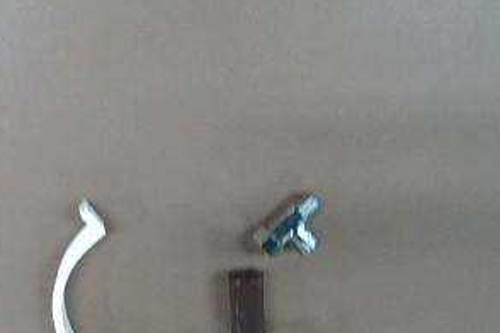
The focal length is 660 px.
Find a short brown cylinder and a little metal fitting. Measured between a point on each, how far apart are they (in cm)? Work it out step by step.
Short brown cylinder: pixel (247, 281), depth ≈ 54.1 cm
Little metal fitting: pixel (289, 230), depth ≈ 53.7 cm
Difference in the image plane ≈ 5.4 cm
Depth difference = 54.1 − 53.7 = 0.4 cm
Straight-line distance = √(difference in the image plane² + depth difference²) = √(5.4² + 0.4²) = 5.4 cm
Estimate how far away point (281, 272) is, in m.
0.560
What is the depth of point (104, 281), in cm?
55.4
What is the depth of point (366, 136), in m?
0.549
